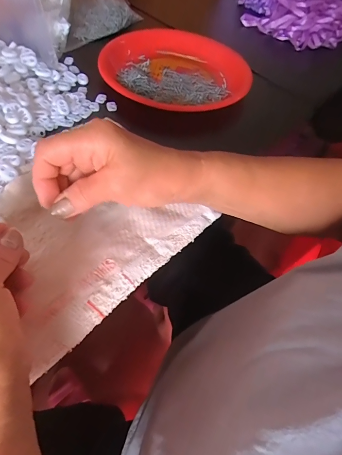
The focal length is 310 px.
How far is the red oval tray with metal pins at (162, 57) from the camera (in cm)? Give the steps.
Endpoints: (98, 55), (251, 86)
Actual size: about 23.9 cm
Size in pixels = sqrt((251 - 98)^2 + (86 - 55)^2) = 156 px
Depth = focal length * actual size / size in pixels = 310 * 23.9 / 156 = 47.5 cm
